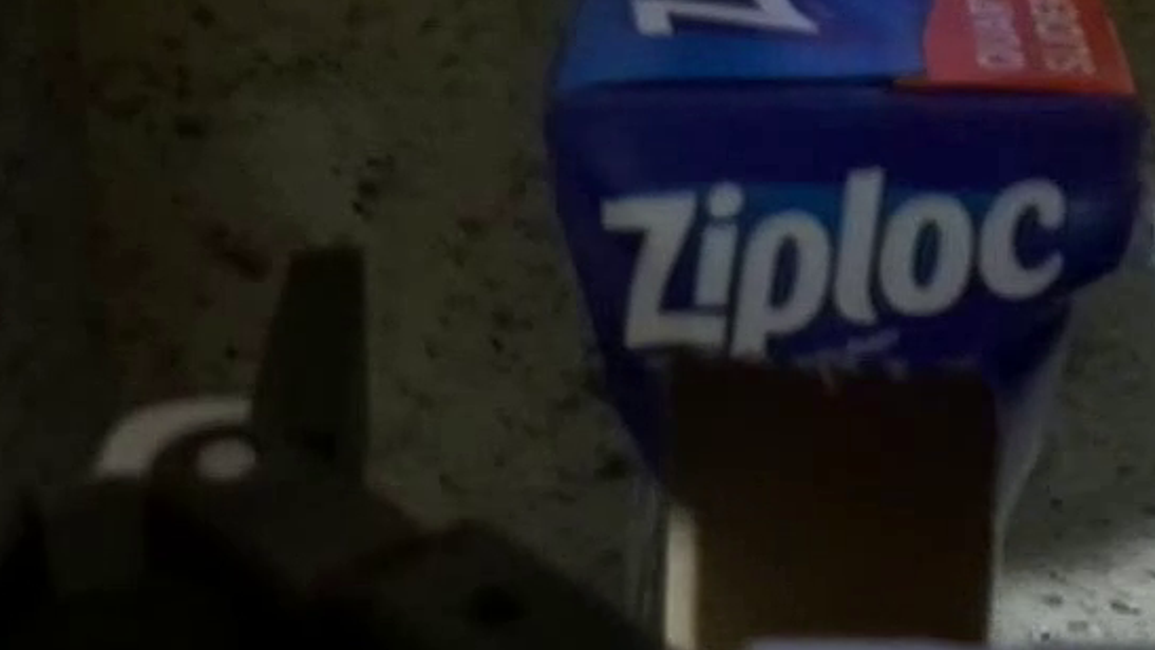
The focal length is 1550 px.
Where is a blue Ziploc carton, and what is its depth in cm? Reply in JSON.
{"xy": [845, 117], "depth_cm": 15.1}
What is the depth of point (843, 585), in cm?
16.6
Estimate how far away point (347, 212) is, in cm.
26.9
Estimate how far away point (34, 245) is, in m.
0.258
